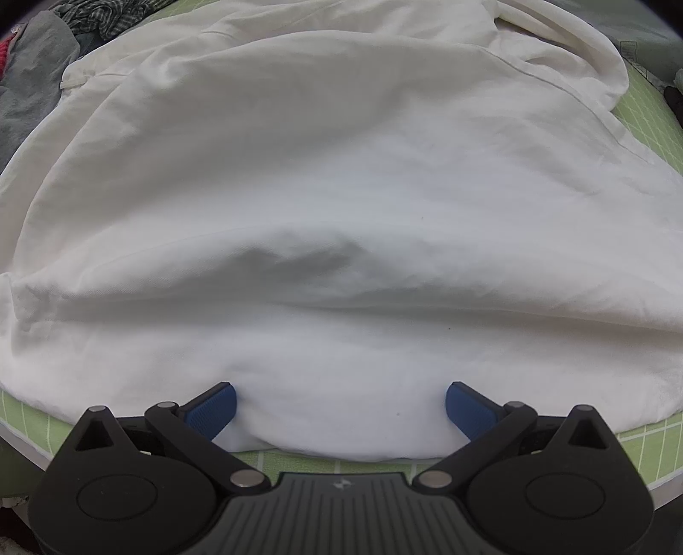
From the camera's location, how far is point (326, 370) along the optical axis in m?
0.141

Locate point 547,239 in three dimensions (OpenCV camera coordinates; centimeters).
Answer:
(10.8, -4.0, 13.8)

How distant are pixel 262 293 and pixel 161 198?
0.284 ft

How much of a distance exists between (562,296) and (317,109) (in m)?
0.162

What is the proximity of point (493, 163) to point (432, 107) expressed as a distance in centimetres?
4.8

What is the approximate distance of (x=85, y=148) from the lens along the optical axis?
0.498ft

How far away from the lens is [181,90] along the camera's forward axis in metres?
0.152

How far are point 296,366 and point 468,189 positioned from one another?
0.397ft

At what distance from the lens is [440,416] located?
0.448 ft

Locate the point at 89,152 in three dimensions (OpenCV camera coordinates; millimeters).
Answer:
(-169, -112, 152)

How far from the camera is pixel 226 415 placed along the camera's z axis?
124 mm

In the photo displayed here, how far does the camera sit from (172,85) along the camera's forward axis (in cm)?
15.1

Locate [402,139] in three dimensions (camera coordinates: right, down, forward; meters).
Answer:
(0.035, -0.094, 0.152)

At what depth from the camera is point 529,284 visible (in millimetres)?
133

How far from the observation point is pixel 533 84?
155mm

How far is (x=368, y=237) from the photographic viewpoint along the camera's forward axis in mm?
139

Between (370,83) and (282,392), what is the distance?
17.5 cm

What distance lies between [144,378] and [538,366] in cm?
19.5
